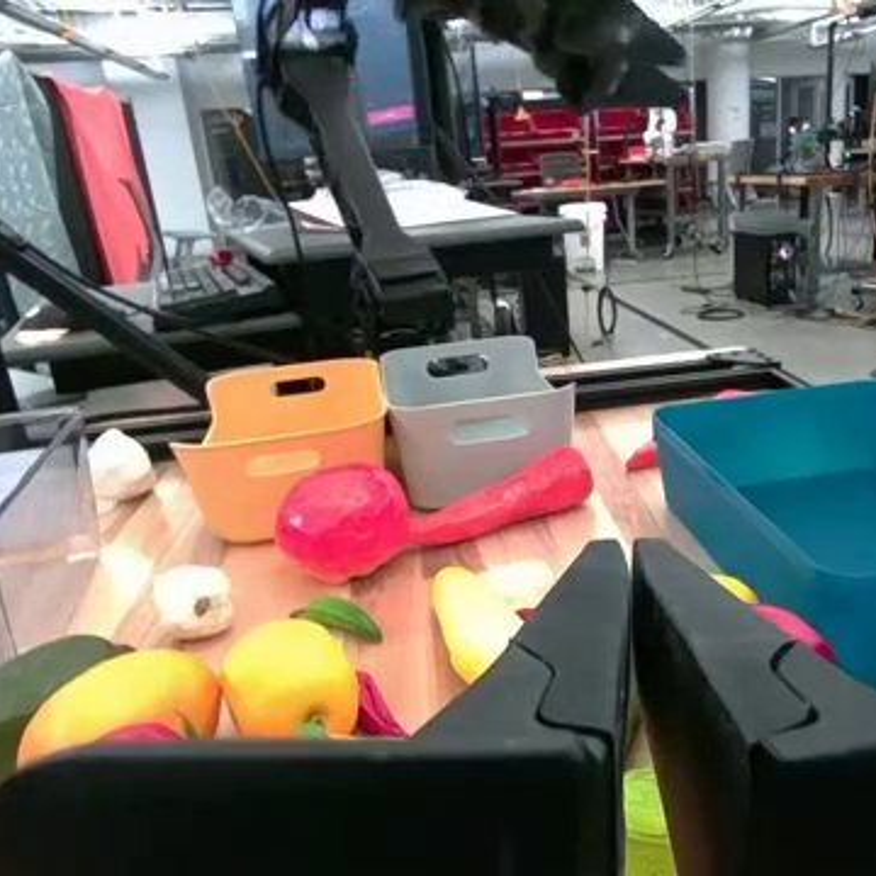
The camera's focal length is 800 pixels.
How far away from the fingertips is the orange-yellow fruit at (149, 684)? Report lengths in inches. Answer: 10.2 in
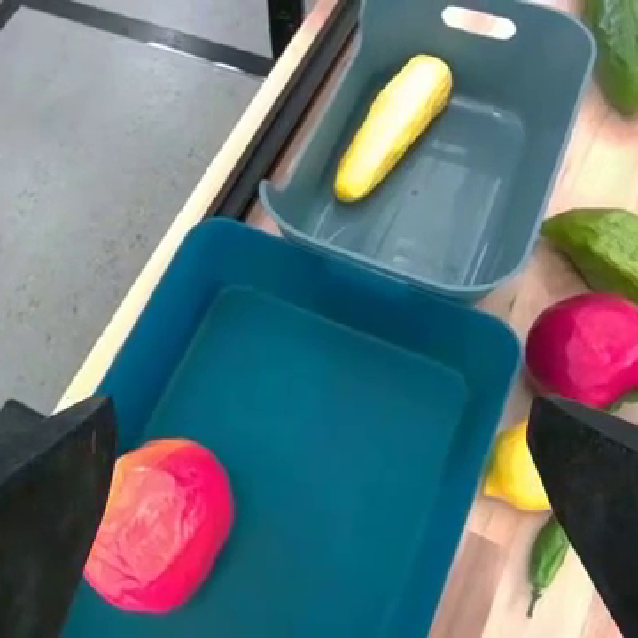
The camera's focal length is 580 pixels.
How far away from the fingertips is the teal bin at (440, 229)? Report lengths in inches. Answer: 11.8 in
